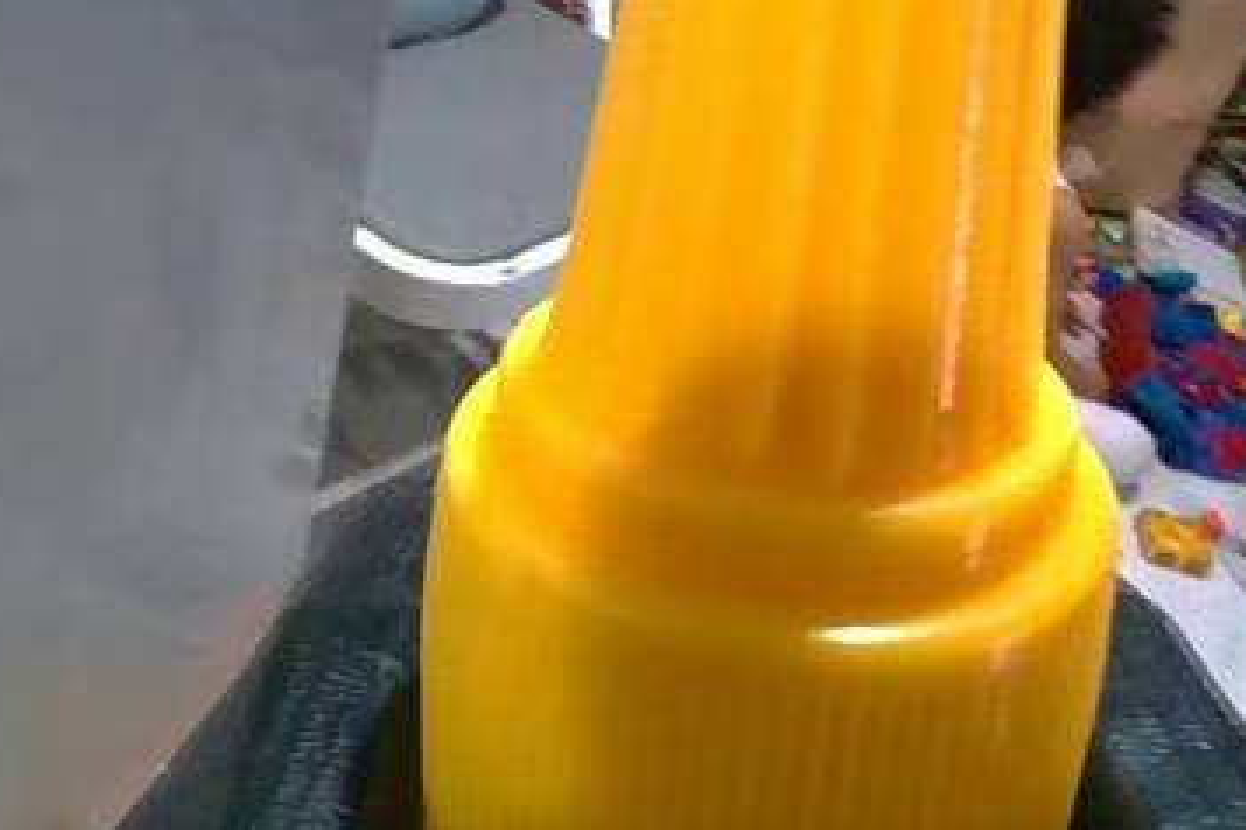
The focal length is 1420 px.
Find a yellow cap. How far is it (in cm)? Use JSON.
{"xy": [778, 537], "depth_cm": 5.6}
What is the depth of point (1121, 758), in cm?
6.6
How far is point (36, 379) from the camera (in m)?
0.450
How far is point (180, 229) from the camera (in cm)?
48.8
